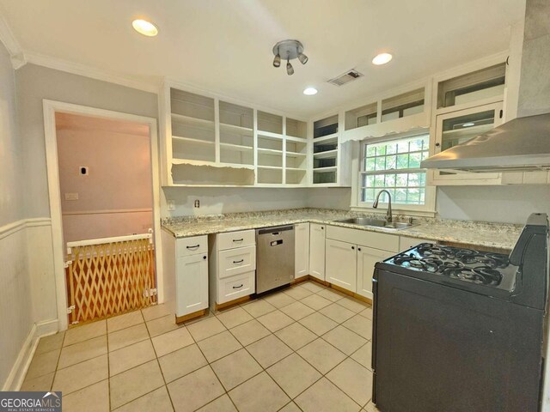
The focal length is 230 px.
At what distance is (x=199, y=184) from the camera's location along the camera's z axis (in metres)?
2.68

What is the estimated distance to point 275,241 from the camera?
2.77 m

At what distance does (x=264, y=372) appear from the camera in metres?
1.64

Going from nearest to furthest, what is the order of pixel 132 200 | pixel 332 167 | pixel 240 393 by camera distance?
pixel 240 393
pixel 332 167
pixel 132 200

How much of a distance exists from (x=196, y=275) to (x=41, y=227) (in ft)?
4.56

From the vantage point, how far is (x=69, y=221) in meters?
4.21

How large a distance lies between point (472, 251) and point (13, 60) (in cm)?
373

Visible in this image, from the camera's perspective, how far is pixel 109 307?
8.05ft

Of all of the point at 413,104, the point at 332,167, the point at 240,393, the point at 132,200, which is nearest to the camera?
the point at 240,393

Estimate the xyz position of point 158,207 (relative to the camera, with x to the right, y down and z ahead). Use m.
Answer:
(-1.32, 0.01, 2.60)

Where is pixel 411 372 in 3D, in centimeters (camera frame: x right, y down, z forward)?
(71, 87, 120)

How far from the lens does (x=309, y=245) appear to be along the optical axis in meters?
3.14

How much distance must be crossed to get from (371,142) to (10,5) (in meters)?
3.44

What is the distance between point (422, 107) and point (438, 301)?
2304 millimetres

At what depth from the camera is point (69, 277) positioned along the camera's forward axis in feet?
7.39

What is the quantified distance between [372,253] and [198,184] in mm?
2076

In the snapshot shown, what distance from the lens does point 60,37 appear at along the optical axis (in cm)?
170

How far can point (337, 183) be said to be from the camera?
323 centimetres

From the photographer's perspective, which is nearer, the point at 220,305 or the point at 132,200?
the point at 220,305

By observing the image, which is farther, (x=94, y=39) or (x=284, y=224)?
(x=284, y=224)

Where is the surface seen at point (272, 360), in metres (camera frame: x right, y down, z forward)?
(-0.02, 1.18, 1.75)

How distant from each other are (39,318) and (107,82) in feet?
7.44

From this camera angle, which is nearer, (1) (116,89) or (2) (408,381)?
(2) (408,381)
